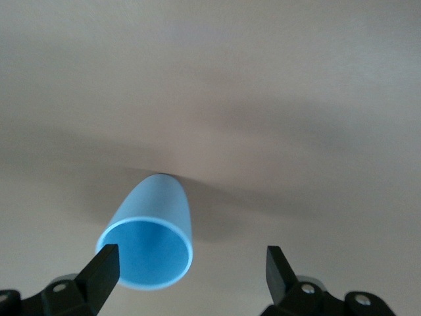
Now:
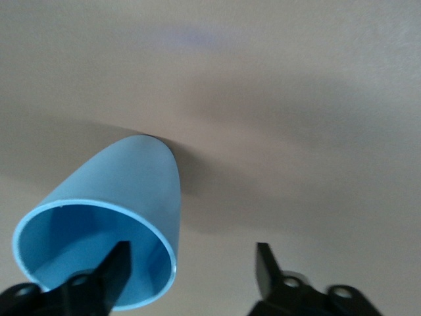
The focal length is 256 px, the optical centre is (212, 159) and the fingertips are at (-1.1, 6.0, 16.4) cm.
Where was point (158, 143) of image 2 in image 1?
[172, 178]
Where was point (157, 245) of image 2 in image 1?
[177, 244]
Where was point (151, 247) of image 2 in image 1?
[173, 247]
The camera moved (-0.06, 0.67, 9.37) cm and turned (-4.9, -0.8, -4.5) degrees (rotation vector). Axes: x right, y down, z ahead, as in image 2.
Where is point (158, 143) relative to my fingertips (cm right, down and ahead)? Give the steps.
Same point in image 1: (172, 178)
Lens distortion: small
Corrected for the turn = (172, 178) rotated by (4.9, 0.8, 4.5) degrees = (175, 153)
Parallax in x = 175 - 158 = 17 px
Pixels from centre = 175 - 212 = -37 px
Depth = (focal length * move right - pixels from centre * move ahead) / parallax = (256 * (-0.06) - (-37) * 9.37) / 17 = (-15.36 - (-346.69)) / 17 = 331.33 / 17 = 19.5 cm
Right of the camera = (x - centre x) * depth / focal length = (158 - 212) * 19.5 / 256 = -4.1 cm
Down from the camera = (y - centre y) * depth / focal length = (143 - 159) * 19.5 / 256 = -1.2 cm
From the fingertips = (right, down, depth) - fingertips = (-4.1, -1.2, 19.5) - (-1.1, 6.0, 16.4) = (-3.0, -7.2, 3.1) cm
Is that point where the fingertips would close? no
